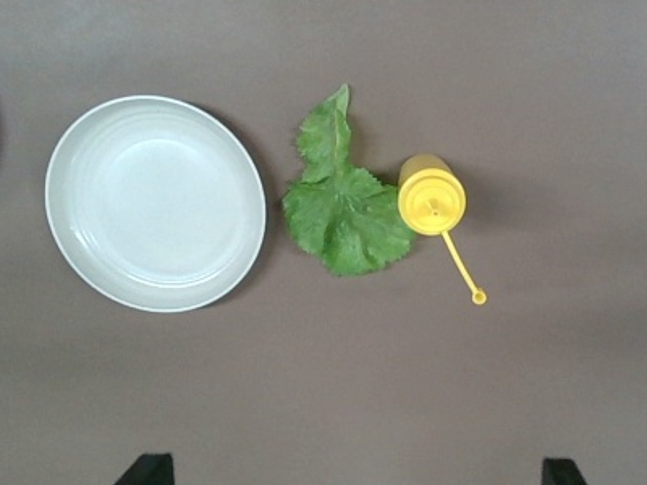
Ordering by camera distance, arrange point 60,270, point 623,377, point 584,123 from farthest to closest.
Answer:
point 60,270, point 623,377, point 584,123

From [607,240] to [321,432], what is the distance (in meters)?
0.343

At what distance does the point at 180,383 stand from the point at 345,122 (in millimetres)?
312

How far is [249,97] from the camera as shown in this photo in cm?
57.5

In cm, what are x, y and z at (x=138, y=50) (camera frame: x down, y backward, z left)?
(-17.0, -57.9, 16.2)

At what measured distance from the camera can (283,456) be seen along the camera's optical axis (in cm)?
65.7

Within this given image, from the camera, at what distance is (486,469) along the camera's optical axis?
631 mm

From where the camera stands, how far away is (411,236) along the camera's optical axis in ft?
1.820

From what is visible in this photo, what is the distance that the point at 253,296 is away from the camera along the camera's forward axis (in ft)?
2.034

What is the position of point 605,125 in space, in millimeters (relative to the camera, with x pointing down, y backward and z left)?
(-106, -536, -254)

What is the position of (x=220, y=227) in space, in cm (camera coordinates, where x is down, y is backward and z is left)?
(-1.4, -60.0, 9.4)

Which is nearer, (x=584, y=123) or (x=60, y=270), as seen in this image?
(x=584, y=123)

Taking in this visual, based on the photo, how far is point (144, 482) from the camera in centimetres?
13.9

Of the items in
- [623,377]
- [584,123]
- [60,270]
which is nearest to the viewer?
[584,123]

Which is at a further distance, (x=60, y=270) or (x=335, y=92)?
(x=60, y=270)

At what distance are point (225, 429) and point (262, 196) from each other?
25.2 cm

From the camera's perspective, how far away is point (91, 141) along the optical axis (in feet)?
1.937

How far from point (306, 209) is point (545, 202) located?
0.723ft

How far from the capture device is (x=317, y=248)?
1.899 ft

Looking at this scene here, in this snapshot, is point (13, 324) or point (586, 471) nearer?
point (586, 471)

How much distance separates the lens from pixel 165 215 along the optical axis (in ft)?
1.988

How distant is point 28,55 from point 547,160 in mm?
476

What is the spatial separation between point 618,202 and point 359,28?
284mm
